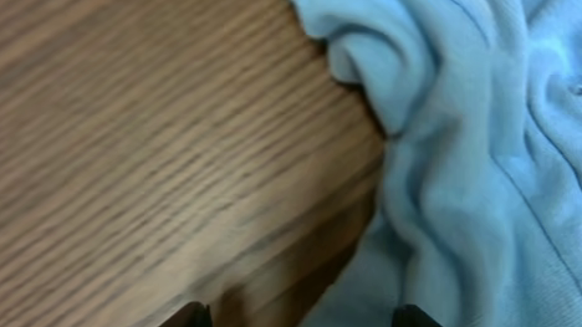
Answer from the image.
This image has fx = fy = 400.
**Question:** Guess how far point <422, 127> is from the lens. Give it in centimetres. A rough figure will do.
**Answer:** Depth: 11 cm.

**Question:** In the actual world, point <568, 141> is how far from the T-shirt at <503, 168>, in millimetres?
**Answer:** They're about 17 mm apart.

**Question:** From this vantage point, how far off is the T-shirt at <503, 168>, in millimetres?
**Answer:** 111 mm or so.

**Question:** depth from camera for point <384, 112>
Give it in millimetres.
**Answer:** Point <384, 112> sits about 115 mm away.

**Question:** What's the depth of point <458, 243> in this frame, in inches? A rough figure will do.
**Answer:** 4 in from the camera.

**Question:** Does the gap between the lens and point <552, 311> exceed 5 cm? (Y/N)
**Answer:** Y

